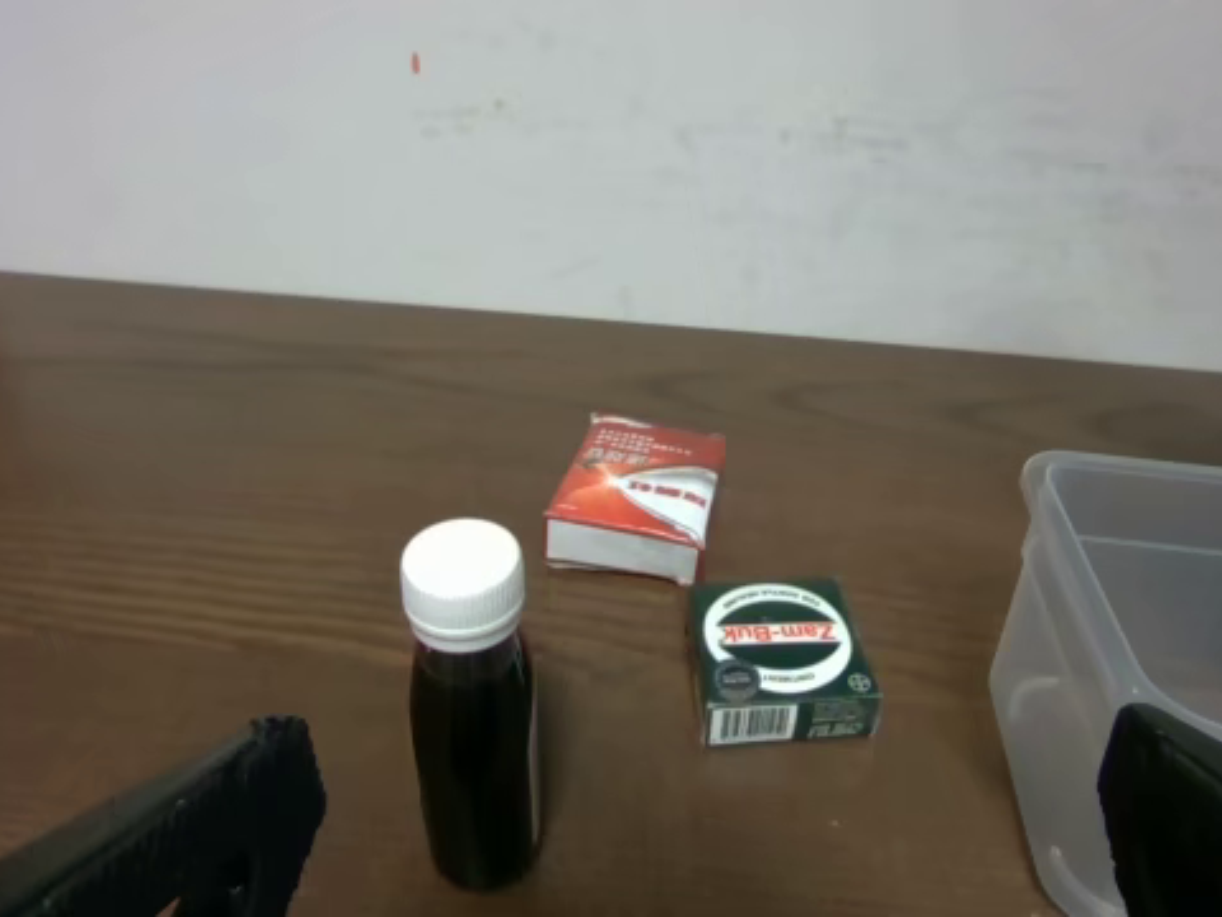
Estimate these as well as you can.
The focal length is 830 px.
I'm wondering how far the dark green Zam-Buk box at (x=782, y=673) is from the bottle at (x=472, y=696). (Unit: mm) 125
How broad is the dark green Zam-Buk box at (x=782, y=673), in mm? 62
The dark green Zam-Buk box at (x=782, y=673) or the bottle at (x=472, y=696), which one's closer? bottle
